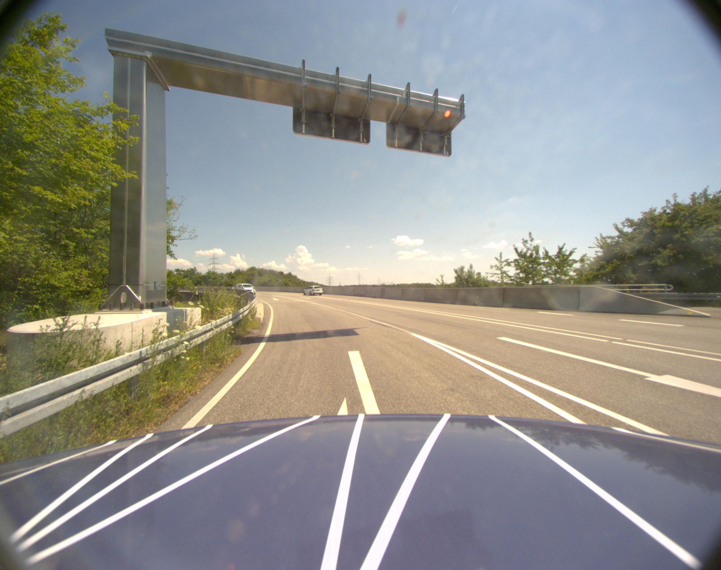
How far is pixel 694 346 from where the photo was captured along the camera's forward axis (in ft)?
19.2

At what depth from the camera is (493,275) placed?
19.8m

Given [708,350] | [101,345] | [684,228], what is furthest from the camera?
[684,228]

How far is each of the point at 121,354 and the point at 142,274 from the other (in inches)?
94.0

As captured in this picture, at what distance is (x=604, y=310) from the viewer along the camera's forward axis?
10911 mm

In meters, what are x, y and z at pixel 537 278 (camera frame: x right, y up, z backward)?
(12.59, 0.67, -18.12)

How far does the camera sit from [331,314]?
14.3 metres

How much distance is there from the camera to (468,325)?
9.40m

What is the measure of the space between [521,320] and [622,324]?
9.53ft

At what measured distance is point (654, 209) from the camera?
16729 mm

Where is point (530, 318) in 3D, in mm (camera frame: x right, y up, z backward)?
(7142, -1292, -10755)

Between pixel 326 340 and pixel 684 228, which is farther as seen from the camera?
pixel 684 228

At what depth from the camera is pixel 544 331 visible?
8136 mm

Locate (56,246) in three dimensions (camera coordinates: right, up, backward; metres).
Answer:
(-12.19, 1.66, -10.12)

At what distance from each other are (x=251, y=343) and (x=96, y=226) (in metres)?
8.62

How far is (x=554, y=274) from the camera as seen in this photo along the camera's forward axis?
17302 millimetres

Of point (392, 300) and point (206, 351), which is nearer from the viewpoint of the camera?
point (206, 351)

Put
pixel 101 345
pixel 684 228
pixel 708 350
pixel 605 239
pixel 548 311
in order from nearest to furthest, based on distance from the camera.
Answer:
pixel 101 345, pixel 708 350, pixel 548 311, pixel 684 228, pixel 605 239

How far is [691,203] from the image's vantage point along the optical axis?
47.1ft

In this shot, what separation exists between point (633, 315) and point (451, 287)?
1272cm

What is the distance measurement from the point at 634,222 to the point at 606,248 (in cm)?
293

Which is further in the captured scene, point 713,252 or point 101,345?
point 713,252

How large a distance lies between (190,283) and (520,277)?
23785 millimetres
